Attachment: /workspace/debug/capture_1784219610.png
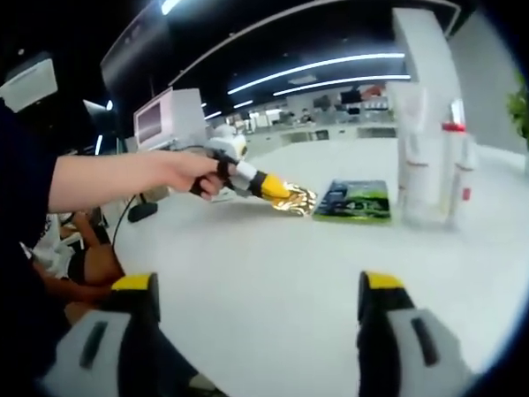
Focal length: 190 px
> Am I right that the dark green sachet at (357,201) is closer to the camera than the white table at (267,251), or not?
no
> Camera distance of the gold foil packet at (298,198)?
0.296 m
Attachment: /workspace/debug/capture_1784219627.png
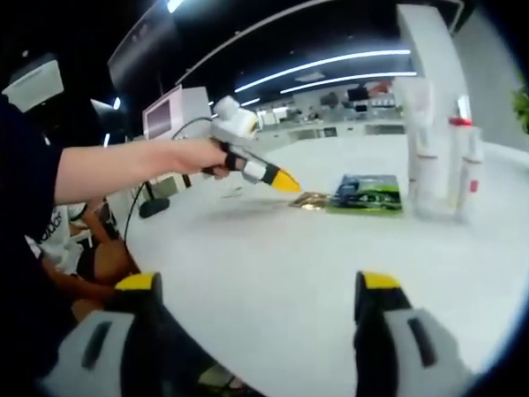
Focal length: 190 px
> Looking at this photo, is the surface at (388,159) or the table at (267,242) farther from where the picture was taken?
the surface at (388,159)
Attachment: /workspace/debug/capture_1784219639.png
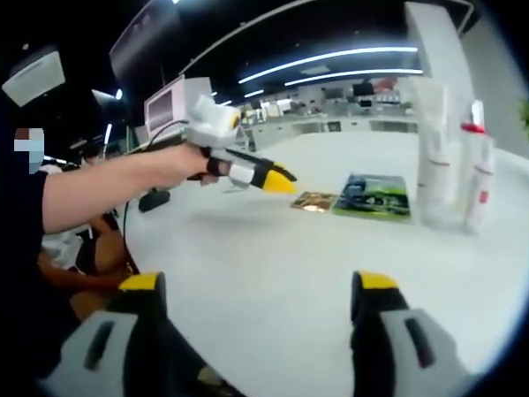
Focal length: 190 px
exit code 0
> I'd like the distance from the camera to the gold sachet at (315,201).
0.300 m
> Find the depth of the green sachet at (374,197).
0.255 m
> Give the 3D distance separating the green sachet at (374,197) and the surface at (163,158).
0.328 m
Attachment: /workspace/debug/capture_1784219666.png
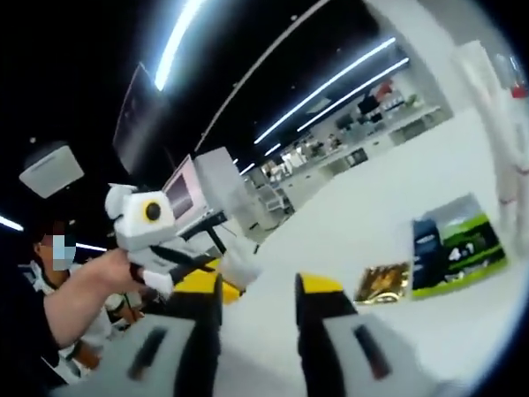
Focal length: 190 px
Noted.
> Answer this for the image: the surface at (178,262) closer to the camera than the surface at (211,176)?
yes
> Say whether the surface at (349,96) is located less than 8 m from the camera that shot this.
yes
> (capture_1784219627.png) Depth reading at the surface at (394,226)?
0.187 m
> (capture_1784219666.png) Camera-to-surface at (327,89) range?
3.833 m
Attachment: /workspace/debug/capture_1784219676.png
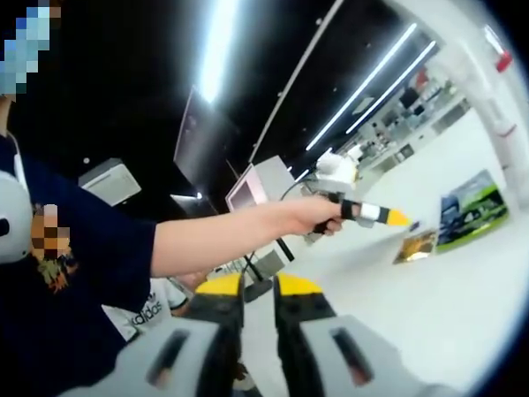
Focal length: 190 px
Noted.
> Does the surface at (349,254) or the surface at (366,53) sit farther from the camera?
the surface at (366,53)
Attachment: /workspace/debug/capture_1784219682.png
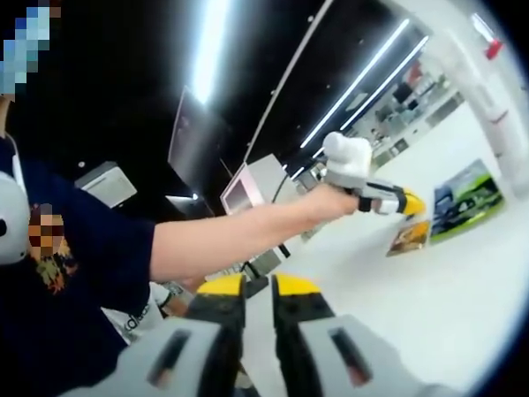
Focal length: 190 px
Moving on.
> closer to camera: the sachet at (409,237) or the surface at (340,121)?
the sachet at (409,237)
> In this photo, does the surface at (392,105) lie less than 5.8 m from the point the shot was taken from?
yes
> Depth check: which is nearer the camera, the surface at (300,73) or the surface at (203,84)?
the surface at (203,84)
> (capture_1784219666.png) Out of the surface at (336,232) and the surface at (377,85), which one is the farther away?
the surface at (377,85)
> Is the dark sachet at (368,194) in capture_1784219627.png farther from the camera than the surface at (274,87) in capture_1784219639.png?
no
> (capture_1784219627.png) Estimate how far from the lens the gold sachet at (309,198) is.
0.324 m
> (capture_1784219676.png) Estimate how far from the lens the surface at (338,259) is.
0.373 m
